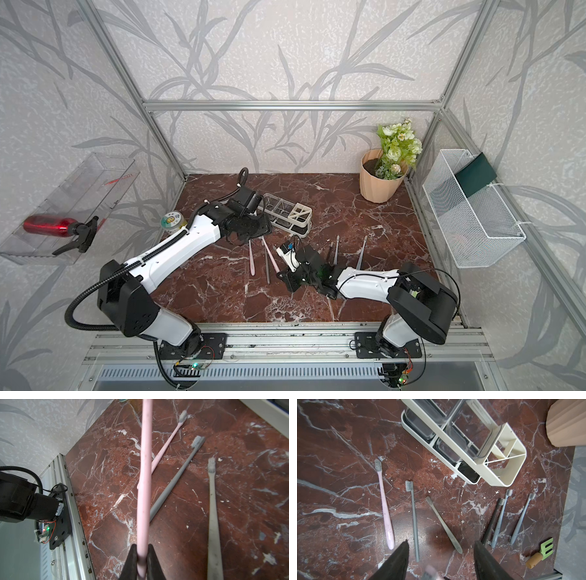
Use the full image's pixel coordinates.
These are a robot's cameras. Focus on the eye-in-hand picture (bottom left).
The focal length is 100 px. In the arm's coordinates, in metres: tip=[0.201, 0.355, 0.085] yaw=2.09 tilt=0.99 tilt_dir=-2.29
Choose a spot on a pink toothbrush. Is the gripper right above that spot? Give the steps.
Pink toothbrush: at (144, 477)
Where the gripper would land: (163, 546)
Gap right in the image ≈ 0.022 m (measured in the arm's xy plane; from this camera angle, the point appears left of the landing spot)
Gap up in the image ≈ 0.044 m
Image right, in the arm's axes = (cos(yaw), sin(yaw)) = (cos(2.09), sin(2.09)) = (-0.496, 0.868)
Image up, in the arm's axes = (-sin(yaw), cos(yaw)) = (-0.868, -0.496)
Move = gap right × image right + gap up × image up = 0.022 × (-0.496, 0.868) + 0.044 × (-0.868, -0.496) = (-0.049, -0.003) m
New position = tip + move = (0.201, 0.355) + (-0.049, -0.003) = (0.152, 0.352) m
Length of the move = √((-0.049)² + (-0.003)²) = 0.049 m
Lined up (within 0.02 m)? 0.049 ≥ 0.02, so no
